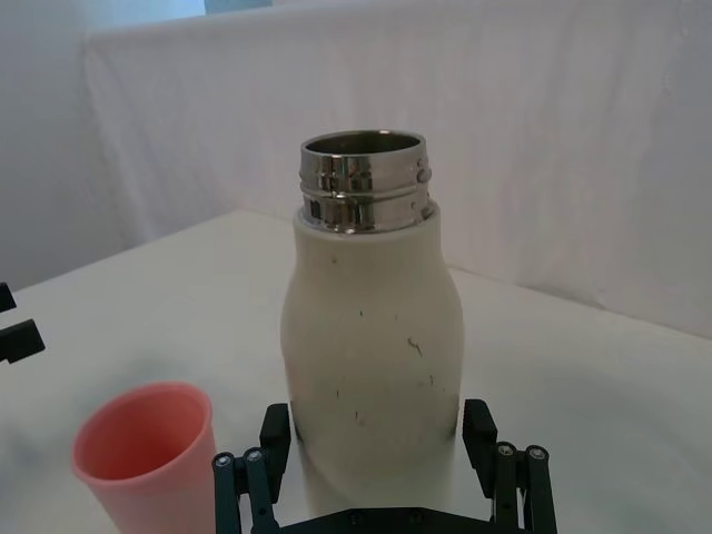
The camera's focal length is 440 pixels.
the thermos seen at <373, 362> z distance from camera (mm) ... 125
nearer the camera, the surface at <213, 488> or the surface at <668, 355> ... surface at <213, 488>
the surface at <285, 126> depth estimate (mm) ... 619
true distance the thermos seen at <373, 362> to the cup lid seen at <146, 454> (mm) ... 203
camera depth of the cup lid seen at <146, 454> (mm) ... 258
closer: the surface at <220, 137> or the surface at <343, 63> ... surface at <343, 63>
